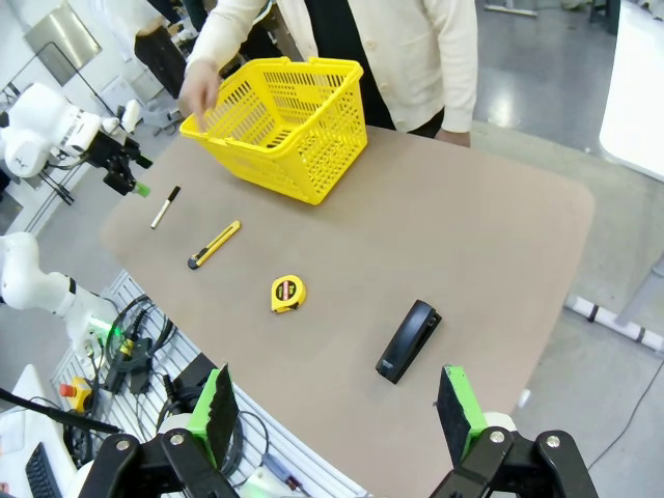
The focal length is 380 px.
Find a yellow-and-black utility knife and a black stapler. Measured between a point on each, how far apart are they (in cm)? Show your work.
Yellow-and-black utility knife: at (214, 245), depth ≈ 77.5 cm
Black stapler: at (409, 340), depth ≈ 48.8 cm
Difference in the image plane ≈ 37.9 cm
Depth difference = 77.5 − 48.8 = 28.7 cm
Distance = √(difference in the image plane² + depth difference²) = √(37.9² + 28.7²) = 47.5 cm
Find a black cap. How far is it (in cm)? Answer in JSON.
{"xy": [175, 193], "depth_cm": 95.0}
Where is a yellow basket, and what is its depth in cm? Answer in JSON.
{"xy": [280, 126], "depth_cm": 91.0}
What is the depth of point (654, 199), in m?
1.332
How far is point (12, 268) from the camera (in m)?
0.658
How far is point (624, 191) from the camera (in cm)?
142.3
